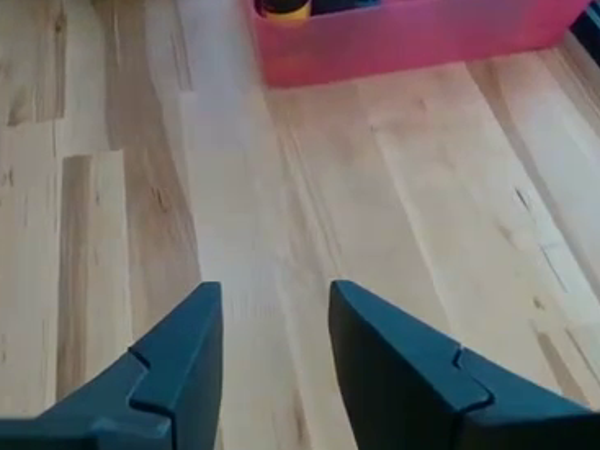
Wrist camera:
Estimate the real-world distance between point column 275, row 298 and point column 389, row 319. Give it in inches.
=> Roughly 9.1 inches in a straight line.
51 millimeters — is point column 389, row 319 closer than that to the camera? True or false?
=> False.
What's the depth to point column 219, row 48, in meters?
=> Somewhere near 0.424 meters.
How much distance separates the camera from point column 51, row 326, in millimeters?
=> About 298 millimeters.
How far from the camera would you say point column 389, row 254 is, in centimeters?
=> Depth: 33.3 centimeters.
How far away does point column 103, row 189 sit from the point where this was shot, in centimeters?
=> 34.9 centimeters, roughly.
